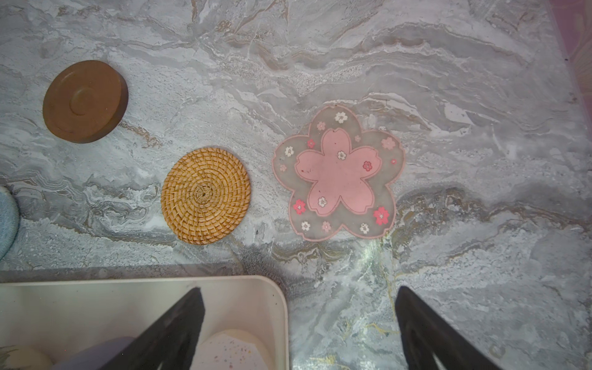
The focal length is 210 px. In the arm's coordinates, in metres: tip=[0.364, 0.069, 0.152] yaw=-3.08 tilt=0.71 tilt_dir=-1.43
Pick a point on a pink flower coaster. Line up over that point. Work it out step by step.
Pink flower coaster: at (338, 166)
Going straight down, the gripper lands at: (304, 261)
Offset right in the image ≈ 0.041 m
Offset up in the image ≈ 0.100 m
Image right, in the arm's axes = (cos(yaw), sin(yaw)) = (cos(-3.08), sin(-3.08)) = (-0.998, -0.062)
Image up, in the arm's axes = (-sin(yaw), cos(yaw)) = (0.062, -0.998)
Move = offset right × image right + offset up × image up = 0.041 × (-0.998, -0.062) + 0.100 × (0.062, -0.998) = (-0.035, -0.102) m
Goal = tip + move = (0.364, 0.069) + (-0.035, -0.102) = (0.329, -0.033) m
Length of the move = √((-0.035)² + (-0.102)²) = 0.108 m
Lined up before the move (within 0.02 m)? 0.108 ≥ 0.02, so no
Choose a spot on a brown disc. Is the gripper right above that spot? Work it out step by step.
Brown disc: at (85, 102)
Going straight down, the gripper lands at: (304, 261)
Offset right in the image ≈ -0.290 m
Offset up in the image ≈ 0.190 m
Image right, in the arm's axes = (cos(yaw), sin(yaw)) = (cos(-3.08), sin(-3.08)) = (-0.998, -0.062)
Image up, in the arm's axes = (-sin(yaw), cos(yaw)) = (0.062, -0.998)
Move = offset right × image right + offset up × image up = -0.290 × (-0.998, -0.062) + 0.190 × (0.062, -0.998) = (0.301, -0.172) m
Goal = tip + move = (0.364, 0.069) + (0.301, -0.172) = (0.665, -0.103) m
Length of the move = √(0.301² + (-0.172)²) = 0.347 m
Lined up (within 0.02 m)? 0.347 ≥ 0.02, so no
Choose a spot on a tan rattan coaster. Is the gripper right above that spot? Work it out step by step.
Tan rattan coaster: at (206, 188)
Going straight down, the gripper lands at: (304, 261)
Offset right in the image ≈ -0.114 m
Offset up in the image ≈ 0.078 m
Image right, in the arm's axes = (cos(yaw), sin(yaw)) = (cos(-3.08), sin(-3.08)) = (-0.998, -0.062)
Image up, in the arm's axes = (-sin(yaw), cos(yaw)) = (0.062, -0.998)
Move = offset right × image right + offset up × image up = -0.114 × (-0.998, -0.062) + 0.078 × (0.062, -0.998) = (0.119, -0.071) m
Goal = tip + move = (0.364, 0.069) + (0.119, -0.071) = (0.483, -0.002) m
Length of the move = √(0.119² + (-0.071)²) = 0.139 m
Lined up (within 0.02 m)? 0.139 ≥ 0.02, so no
